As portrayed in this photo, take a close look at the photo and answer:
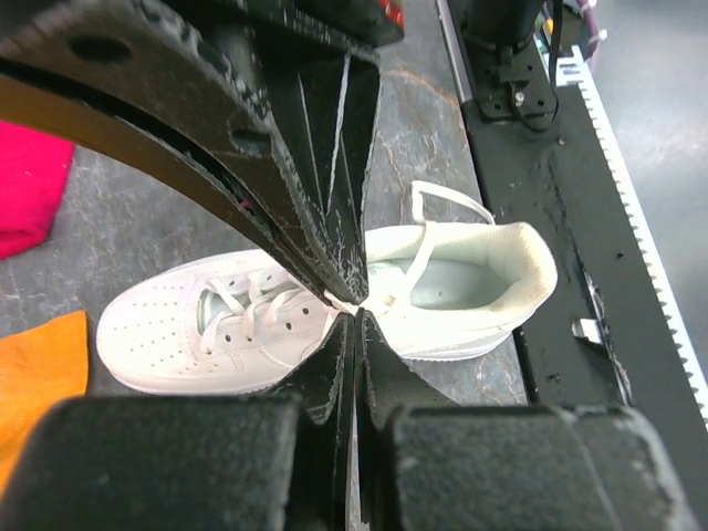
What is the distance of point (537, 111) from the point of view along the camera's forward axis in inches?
15.04

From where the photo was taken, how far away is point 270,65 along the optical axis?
10.5cm

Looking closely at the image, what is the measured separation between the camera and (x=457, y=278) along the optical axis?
297 millimetres

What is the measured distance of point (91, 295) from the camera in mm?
327

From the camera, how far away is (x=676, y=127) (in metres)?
0.391

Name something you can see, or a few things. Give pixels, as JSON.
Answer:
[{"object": "laces", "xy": [453, 198]}]

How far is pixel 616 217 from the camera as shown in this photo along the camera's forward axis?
0.358 m

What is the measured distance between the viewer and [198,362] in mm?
254

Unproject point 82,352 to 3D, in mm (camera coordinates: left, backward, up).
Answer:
(197, -304, -60)

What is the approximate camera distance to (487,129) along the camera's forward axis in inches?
15.14

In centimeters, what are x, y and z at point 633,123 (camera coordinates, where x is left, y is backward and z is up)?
(-24.9, -39.1, 13.1)

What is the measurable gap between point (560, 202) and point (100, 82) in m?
0.362

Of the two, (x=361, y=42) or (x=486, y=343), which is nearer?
(x=361, y=42)

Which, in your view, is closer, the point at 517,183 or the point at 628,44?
the point at 517,183

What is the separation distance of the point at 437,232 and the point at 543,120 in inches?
8.04

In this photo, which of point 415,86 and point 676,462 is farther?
point 415,86

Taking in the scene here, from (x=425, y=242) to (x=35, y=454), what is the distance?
23.1cm

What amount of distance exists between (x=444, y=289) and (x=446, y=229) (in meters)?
0.058
